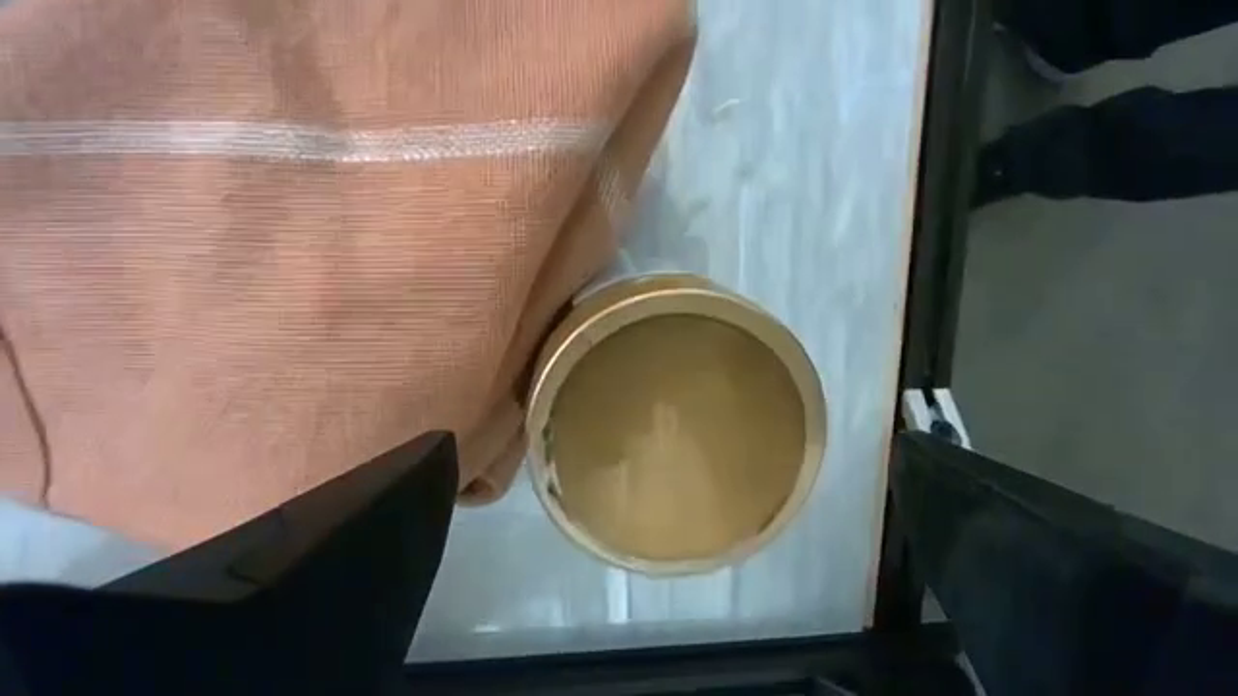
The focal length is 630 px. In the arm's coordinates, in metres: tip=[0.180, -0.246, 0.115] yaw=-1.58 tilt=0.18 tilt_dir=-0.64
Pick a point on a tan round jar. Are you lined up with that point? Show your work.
Tan round jar: at (676, 424)
Going straight down, the gripper lands at: (657, 417)
Gap right in the image ~ 0.004 m
Gap up in the image ~ -0.001 m
Image right, in the arm's axes = (cos(yaw), sin(yaw)) = (cos(-1.58), sin(-1.58)) = (-0.009, -1.000)
Image up, in the arm's axes = (-sin(yaw), cos(yaw)) = (1.000, -0.009)
Move = gap right * image right + gap up * image up = 0.004 * (-0.009, -1.000) + (-0.001) * (1.000, -0.009) = (-0.001, -0.004) m
New position = tip + move = (0.180, -0.246) + (-0.001, -0.004) = (0.179, -0.250) m
Length of the move = sqrt((-0.001)**2 + (-0.004)**2) = 0.004 m
Lined up (within 0.02 m)? 0.004 < 0.02, so yes
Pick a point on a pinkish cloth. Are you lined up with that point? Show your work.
Pinkish cloth: at (293, 254)
Going straight down, the gripper lands at: (657, 417)
Gap right in the image ~ -0.076 m
Gap up in the image ~ 0.035 m
Image right, in the arm's axes = (cos(yaw), sin(yaw)) = (cos(-1.58), sin(-1.58)) = (-0.009, -1.000)
Image up, in the arm's axes = (-sin(yaw), cos(yaw)) = (1.000, -0.009)
Move = gap right * image right + gap up * image up = -0.076 * (-0.009, -1.000) + 0.035 * (1.000, -0.009) = (0.036, 0.076) m
New position = tip + move = (0.180, -0.246) + (0.036, 0.076) = (0.216, -0.170) m
Length of the move = sqrt(0.036**2 + 0.076**2) = 0.084 m
Lined up (within 0.02 m)? 0.084 >= 0.02, so no
